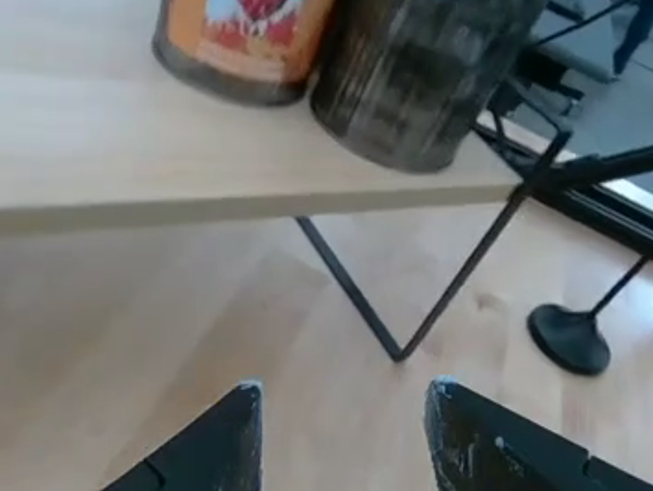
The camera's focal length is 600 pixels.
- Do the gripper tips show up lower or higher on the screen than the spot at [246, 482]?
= higher
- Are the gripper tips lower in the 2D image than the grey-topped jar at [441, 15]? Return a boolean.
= true
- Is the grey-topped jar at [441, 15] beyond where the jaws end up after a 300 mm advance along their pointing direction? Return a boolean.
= false
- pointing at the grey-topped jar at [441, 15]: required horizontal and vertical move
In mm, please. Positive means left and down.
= (-48, -79)
